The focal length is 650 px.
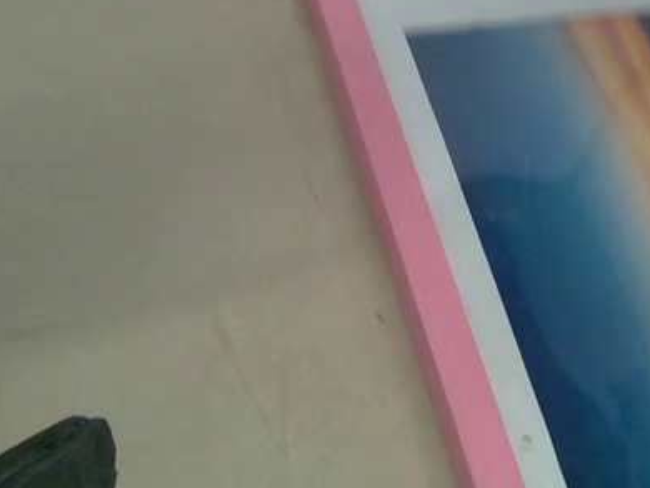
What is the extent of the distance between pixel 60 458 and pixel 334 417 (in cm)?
19.1

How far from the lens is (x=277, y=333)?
277 mm

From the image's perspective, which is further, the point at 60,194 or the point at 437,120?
the point at 437,120

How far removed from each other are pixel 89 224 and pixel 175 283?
45 millimetres

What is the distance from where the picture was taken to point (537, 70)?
34.5 cm

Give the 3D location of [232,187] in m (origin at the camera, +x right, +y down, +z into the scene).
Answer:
(-0.041, -0.026, 0.299)

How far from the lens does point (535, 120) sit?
331mm

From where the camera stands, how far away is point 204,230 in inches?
11.41

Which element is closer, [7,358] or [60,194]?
[7,358]

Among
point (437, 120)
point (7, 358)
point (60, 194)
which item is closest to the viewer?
point (7, 358)

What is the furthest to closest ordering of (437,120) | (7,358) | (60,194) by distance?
(437,120) > (60,194) > (7,358)

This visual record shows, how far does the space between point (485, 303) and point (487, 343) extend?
1.8 centimetres

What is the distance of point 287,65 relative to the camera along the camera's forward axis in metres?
0.33

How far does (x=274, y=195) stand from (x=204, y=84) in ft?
0.22

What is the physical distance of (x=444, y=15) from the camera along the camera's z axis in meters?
0.35

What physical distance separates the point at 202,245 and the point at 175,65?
0.307ft

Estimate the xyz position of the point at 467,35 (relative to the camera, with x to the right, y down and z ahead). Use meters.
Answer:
(0.078, -0.114, 0.346)

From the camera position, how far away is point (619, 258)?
12.07 inches

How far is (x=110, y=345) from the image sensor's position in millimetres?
267

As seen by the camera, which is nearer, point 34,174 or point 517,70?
point 34,174

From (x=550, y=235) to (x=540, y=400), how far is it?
0.261 feet

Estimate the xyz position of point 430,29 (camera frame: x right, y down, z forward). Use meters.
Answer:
(0.058, -0.117, 0.347)

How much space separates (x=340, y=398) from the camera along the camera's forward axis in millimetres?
271
